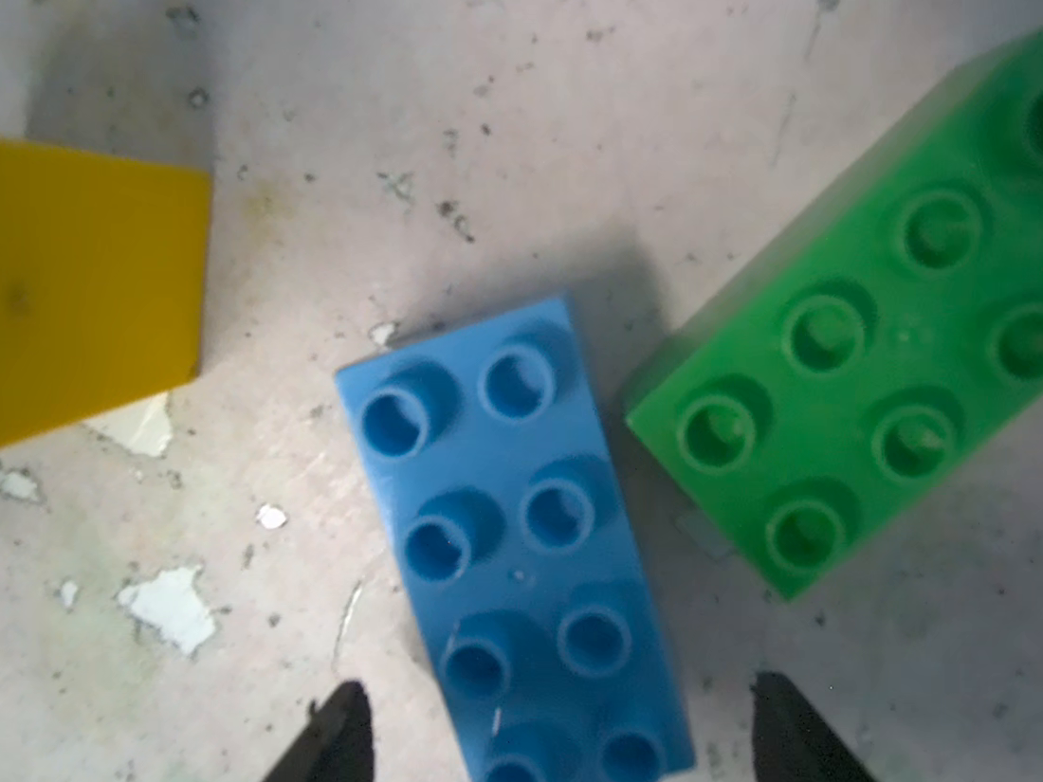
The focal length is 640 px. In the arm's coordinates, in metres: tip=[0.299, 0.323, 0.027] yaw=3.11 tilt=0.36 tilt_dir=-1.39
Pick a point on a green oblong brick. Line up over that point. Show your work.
Green oblong brick: at (917, 335)
Where the gripper would land: (550, 706)
Error right in the image ≈ 0.044 m
Error up in the image ≈ 0.053 m
Image right, in the arm's axes = (cos(yaw), sin(yaw)) = (cos(3.11), sin(3.11)) = (-1.000, 0.032)
Image up, in the arm's axes = (-sin(yaw), cos(yaw)) = (-0.032, -1.000)
Move = error right × image right + error up × image up = 0.044 × (-1.000, 0.032) + 0.053 × (-0.032, -1.000) = (-0.046, -0.052) m
Target = tip + move = (0.299, 0.323) + (-0.046, -0.052) = (0.253, 0.271) m
Length of the move = √((-0.046)² + (-0.052)²) = 0.069 m
Already lined up (within 0.02 m)? 0.069 ≥ 0.02, so no
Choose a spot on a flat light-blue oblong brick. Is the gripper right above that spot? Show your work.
Flat light-blue oblong brick: at (519, 554)
Where the gripper would land: (550, 706)
Error right in the image ≈ -0.004 m
Error up in the image ≈ 0.025 m
Image right, in the arm's axes = (cos(yaw), sin(yaw)) = (cos(3.11), sin(3.11)) = (-1.000, 0.032)
Image up, in the arm's axes = (-sin(yaw), cos(yaw)) = (-0.032, -1.000)
Move = error right × image right + error up × image up = -0.004 × (-1.000, 0.032) + 0.025 × (-0.032, -1.000) = (0.003, -0.025) m
Target = tip + move = (0.299, 0.323) + (0.003, -0.025) = (0.302, 0.298) m
Length of the move = √(0.003² + (-0.025)²) = 0.025 m
Lined up (within 0.02 m)? 0.025 ≥ 0.02, so no
